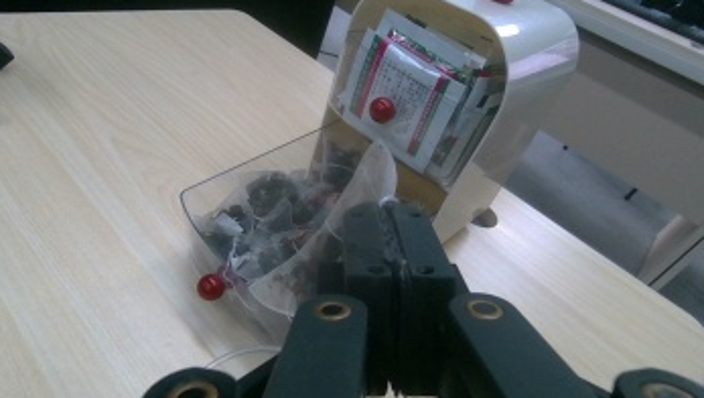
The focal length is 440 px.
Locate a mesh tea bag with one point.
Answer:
(337, 224)

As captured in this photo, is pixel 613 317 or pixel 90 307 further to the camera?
pixel 613 317

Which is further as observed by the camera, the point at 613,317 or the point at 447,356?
the point at 613,317

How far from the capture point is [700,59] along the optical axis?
4.215 feet

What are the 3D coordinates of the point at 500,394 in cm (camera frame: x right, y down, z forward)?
(1.8, 2.4, 5.4)

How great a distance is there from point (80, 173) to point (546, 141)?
7.969 feet

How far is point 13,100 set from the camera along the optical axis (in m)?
0.41

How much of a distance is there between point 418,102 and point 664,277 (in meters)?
1.66

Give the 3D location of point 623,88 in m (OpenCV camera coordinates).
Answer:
(0.888, -0.362, 1.465)

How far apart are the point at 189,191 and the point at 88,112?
0.712 ft

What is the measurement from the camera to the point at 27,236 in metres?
0.30

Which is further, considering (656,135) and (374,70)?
(656,135)

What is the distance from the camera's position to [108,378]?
0.813 feet

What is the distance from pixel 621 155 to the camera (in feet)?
5.06

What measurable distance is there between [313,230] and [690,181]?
1.58 metres

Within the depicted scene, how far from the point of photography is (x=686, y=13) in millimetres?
1828

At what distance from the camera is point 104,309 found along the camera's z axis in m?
0.28

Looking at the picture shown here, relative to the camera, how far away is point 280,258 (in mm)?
296
